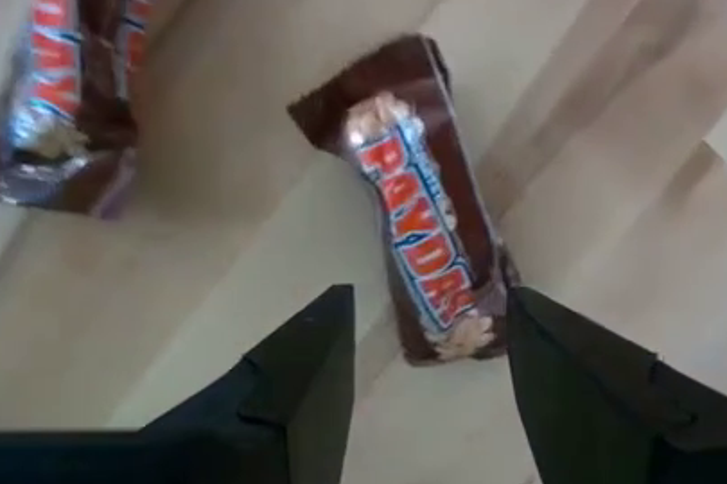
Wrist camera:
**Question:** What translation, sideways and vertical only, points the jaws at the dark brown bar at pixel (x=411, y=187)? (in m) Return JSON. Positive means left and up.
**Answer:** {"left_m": 0.003, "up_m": 0.012}

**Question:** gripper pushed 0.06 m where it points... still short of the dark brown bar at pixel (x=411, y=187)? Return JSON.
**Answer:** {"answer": false}

